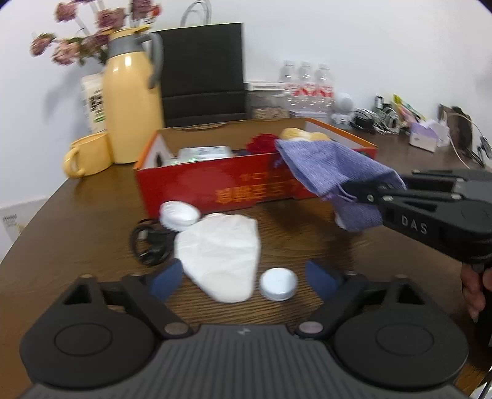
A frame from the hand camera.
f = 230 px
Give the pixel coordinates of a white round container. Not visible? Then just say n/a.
(178, 215)
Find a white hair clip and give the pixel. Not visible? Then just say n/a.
n/a
